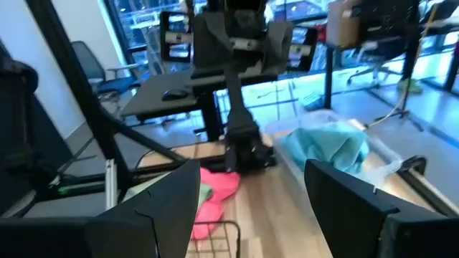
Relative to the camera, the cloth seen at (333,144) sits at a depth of 43.2 cm.
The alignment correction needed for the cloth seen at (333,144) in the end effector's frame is 17.5 cm to the right and 12.3 cm down.
